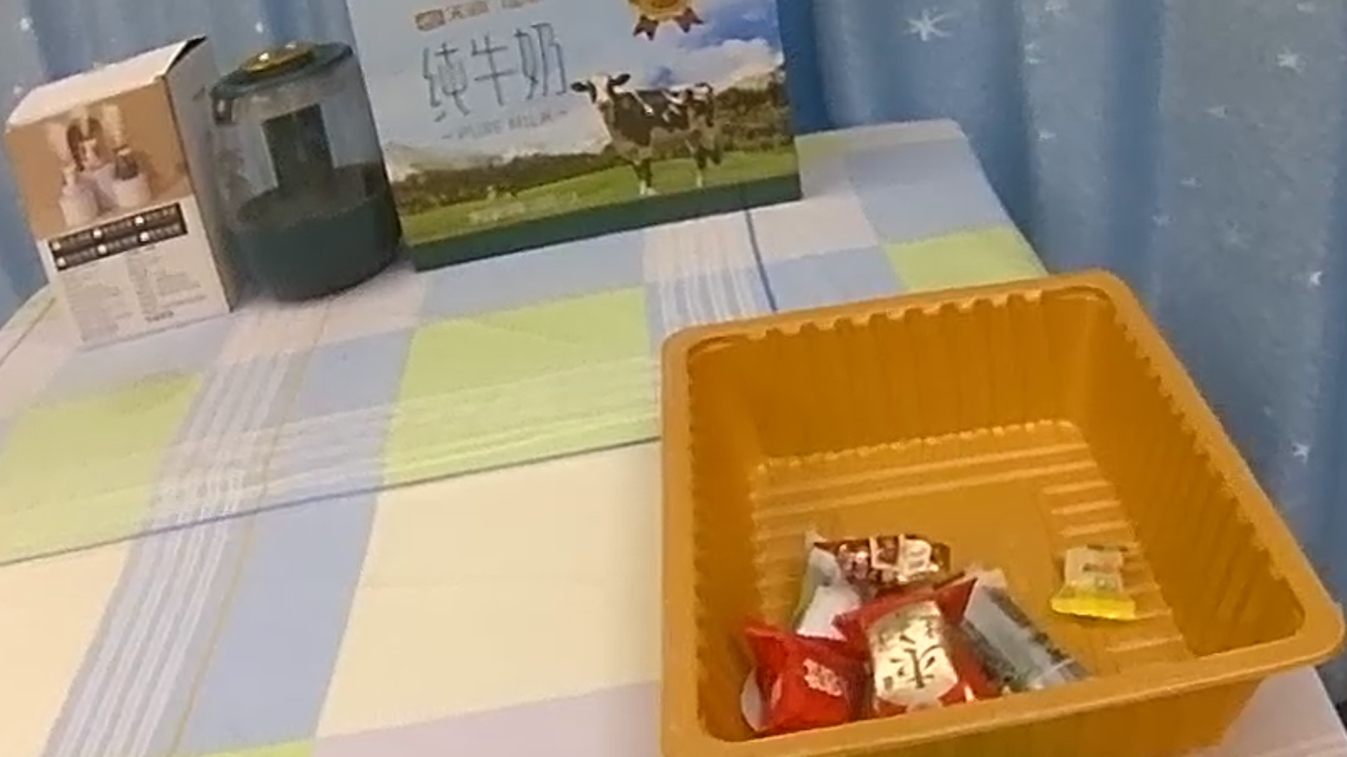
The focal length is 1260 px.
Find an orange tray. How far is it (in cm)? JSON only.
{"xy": [1017, 421], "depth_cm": 59.9}
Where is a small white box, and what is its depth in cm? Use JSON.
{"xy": [106, 141], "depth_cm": 72.3}
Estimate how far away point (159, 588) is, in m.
0.572
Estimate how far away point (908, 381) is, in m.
0.586
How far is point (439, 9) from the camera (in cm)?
72.3
